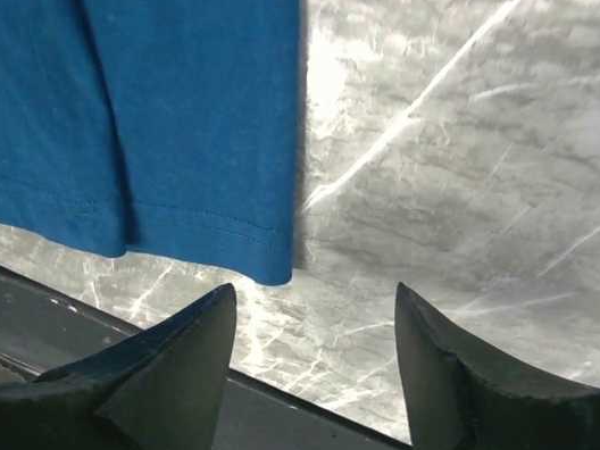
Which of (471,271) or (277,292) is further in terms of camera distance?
(277,292)

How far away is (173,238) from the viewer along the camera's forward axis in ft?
0.63

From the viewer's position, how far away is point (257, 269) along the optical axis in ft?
0.60

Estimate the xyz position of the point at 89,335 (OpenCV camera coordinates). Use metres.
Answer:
(-0.119, 0.063, 0.256)

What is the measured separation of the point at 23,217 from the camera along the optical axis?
0.688 ft

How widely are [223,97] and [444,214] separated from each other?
0.09m

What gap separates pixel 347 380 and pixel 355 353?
18mm

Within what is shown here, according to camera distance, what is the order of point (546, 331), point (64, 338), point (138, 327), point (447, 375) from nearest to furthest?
1. point (447, 375)
2. point (546, 331)
3. point (138, 327)
4. point (64, 338)

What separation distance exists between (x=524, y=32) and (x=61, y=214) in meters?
0.19

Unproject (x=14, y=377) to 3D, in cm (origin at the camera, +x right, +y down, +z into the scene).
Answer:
(-18.1, 9.7, 29.0)

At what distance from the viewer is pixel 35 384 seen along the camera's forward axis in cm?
7.3

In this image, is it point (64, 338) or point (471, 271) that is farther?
point (64, 338)

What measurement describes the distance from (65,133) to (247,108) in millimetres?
77

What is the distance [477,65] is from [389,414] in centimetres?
16.6

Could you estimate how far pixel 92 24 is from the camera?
0.538 feet

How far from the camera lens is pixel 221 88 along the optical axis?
0.521ft

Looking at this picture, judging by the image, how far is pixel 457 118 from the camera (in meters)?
0.14

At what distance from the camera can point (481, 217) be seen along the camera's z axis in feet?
0.51

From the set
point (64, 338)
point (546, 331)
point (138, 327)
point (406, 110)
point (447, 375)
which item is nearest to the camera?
point (447, 375)

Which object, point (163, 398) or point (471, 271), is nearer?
point (163, 398)

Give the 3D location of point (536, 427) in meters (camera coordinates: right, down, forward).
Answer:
(0.025, 0.021, 0.044)

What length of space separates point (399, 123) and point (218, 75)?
2.52 inches

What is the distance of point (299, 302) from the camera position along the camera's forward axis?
201 mm
